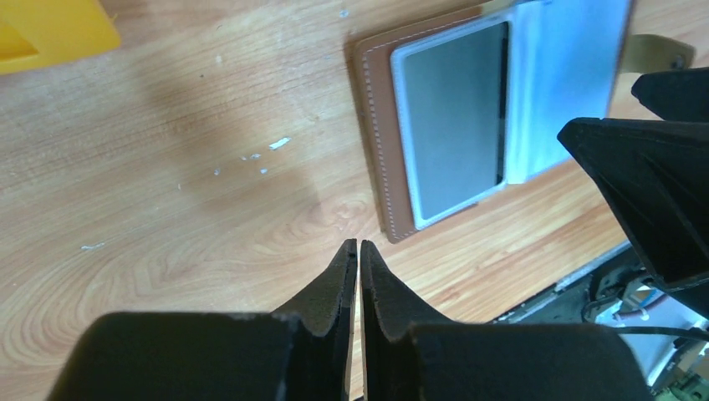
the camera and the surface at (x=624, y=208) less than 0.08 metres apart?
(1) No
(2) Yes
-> (1)
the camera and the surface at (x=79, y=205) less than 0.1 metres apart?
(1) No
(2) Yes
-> (1)
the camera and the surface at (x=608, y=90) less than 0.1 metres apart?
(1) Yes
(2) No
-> (2)
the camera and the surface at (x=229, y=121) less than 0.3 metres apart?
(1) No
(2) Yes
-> (2)
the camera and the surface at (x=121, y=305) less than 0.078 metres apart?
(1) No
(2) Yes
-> (1)
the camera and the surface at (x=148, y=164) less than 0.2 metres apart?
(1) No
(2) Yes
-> (2)
